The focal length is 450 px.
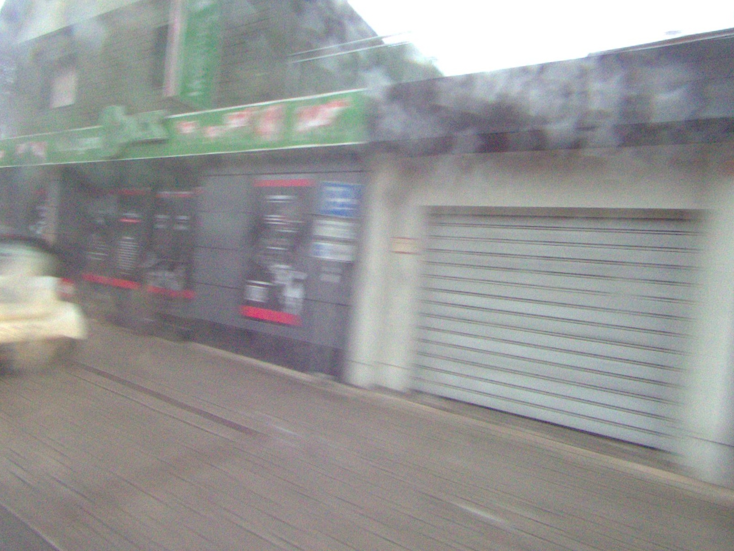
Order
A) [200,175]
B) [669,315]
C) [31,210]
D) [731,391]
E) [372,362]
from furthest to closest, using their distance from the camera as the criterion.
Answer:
[31,210], [200,175], [372,362], [669,315], [731,391]

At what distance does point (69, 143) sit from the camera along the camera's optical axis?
350 inches

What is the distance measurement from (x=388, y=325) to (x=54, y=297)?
3956 millimetres

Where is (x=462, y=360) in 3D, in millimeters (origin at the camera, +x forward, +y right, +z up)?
(5824, 1220, -1052)

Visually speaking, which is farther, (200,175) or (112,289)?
(112,289)

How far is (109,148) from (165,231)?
5.71 feet

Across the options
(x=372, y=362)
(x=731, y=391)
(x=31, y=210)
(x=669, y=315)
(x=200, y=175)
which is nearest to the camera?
(x=731, y=391)

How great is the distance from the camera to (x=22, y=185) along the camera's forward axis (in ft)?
39.4

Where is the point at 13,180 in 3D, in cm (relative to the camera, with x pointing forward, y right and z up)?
(1194, -959, 248)

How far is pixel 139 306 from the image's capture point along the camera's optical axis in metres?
8.60

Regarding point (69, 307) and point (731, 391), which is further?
point (69, 307)

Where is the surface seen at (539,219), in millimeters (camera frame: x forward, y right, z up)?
(5474, 2037, 630)

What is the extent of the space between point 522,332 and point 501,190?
164cm

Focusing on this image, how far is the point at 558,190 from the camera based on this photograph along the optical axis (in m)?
5.14

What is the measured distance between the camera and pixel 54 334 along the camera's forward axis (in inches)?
191

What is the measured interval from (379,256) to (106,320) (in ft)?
18.1

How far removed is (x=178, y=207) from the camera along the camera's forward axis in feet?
28.9

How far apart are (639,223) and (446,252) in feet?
7.04

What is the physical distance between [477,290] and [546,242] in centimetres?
97

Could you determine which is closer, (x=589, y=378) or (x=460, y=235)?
(x=589, y=378)

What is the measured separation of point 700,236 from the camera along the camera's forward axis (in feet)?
15.2

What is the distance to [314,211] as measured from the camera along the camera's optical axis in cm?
586

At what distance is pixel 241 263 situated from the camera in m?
6.89
